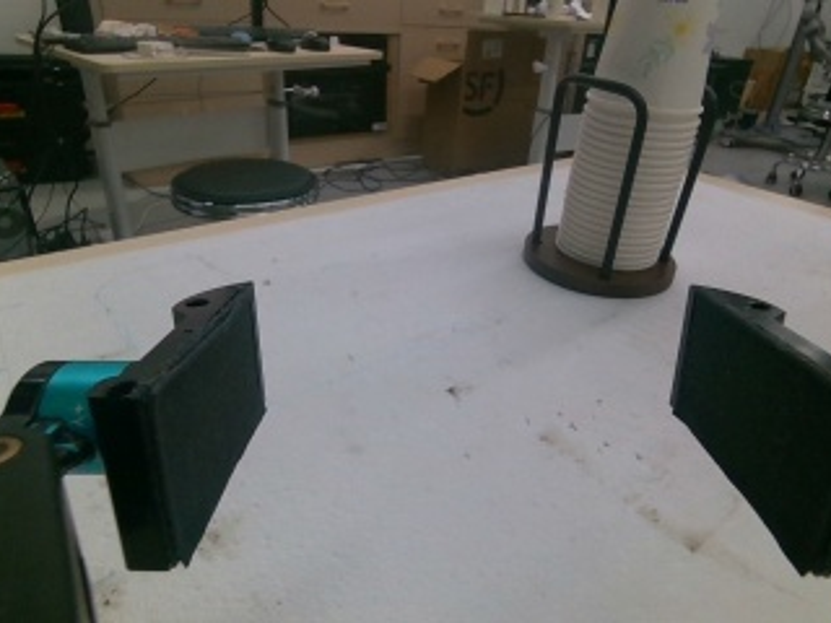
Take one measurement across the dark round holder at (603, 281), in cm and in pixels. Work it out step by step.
Real span ~ 12.5 cm
Opposite edges: (596, 295), (638, 92)
Span in the image = sqrt((638 - 596)**2 + (295 - 92)**2) = 207 px
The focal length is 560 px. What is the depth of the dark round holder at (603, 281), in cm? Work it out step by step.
Distance from the camera = focal length * real span / span in the image = 560 * 12.5 / 207 = 33.8 cm
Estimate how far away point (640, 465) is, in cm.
23.4
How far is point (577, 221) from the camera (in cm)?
37.6
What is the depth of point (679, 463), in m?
0.236
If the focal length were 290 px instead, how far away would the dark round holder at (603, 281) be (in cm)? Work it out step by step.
Distance from the camera = focal length * real span / span in the image = 290 * 12.5 / 207 = 17.5 cm
